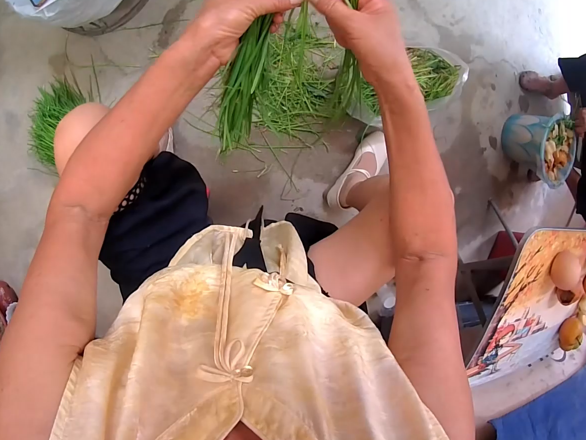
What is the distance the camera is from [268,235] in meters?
0.57

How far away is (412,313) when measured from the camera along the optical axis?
289 millimetres

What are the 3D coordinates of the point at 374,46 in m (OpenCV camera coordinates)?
(0.078, -0.158, 0.244)

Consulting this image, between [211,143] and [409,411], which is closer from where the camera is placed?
[409,411]

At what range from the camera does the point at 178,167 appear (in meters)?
0.52

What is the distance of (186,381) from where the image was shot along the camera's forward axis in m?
0.19

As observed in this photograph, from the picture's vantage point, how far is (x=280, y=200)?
86.1cm

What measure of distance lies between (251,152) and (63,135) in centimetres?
55.4

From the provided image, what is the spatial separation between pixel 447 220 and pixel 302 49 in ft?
2.00

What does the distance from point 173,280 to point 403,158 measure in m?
0.26

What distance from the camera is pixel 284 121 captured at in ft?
2.55

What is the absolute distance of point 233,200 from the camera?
81.7cm

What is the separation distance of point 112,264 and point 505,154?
1203 mm

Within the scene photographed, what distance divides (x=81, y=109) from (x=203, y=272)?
0.24m

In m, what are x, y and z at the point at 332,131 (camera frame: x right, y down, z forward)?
(0.109, -0.239, 0.807)

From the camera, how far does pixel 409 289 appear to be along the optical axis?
323 mm

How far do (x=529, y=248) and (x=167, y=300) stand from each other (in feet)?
1.80

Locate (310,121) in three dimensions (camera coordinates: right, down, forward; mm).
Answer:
(48, -262, 789)

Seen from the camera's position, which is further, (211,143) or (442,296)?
(211,143)

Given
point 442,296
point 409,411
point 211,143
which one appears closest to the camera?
point 409,411

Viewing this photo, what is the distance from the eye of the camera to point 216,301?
27.8cm

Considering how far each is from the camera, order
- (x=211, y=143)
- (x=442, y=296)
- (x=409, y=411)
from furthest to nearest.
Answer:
(x=211, y=143), (x=442, y=296), (x=409, y=411)
